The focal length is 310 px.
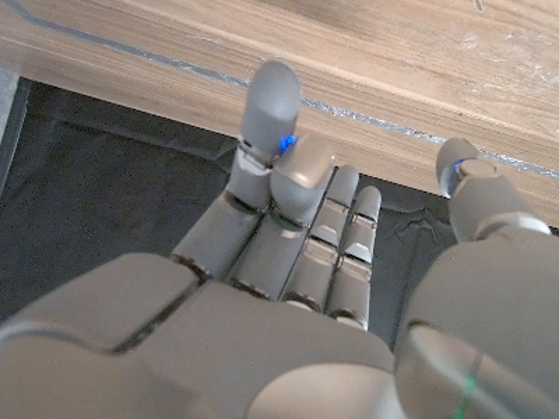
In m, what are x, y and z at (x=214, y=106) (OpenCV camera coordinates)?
(-0.085, -0.130, 0.462)

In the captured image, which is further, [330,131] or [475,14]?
[330,131]

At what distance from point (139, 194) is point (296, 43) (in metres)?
0.446

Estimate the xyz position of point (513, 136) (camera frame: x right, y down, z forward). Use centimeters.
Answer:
(22.8, -6.6, 27.6)

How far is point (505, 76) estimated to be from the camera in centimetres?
20.3

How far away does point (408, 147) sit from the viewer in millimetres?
386

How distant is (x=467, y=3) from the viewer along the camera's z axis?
0.162 m

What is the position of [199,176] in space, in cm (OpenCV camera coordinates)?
(-13.9, -5.3, 59.8)

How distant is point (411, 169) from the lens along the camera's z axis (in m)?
0.469

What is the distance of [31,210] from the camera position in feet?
2.021

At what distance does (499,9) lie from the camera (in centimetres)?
15.7

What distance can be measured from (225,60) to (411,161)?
27.3 cm

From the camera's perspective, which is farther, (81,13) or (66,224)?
(66,224)

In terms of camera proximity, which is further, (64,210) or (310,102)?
(64,210)

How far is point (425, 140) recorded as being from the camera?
34.8 cm

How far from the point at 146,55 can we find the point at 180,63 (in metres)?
0.040

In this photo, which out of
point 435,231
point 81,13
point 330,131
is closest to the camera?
point 81,13

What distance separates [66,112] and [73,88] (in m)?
0.050

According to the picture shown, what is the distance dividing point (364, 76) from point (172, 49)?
0.189 meters

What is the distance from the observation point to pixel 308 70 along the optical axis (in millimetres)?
283

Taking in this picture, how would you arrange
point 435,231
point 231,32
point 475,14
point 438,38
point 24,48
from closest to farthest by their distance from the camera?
point 475,14
point 438,38
point 231,32
point 24,48
point 435,231

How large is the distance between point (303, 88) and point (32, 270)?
0.570 m

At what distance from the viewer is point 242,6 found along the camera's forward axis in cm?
23.1
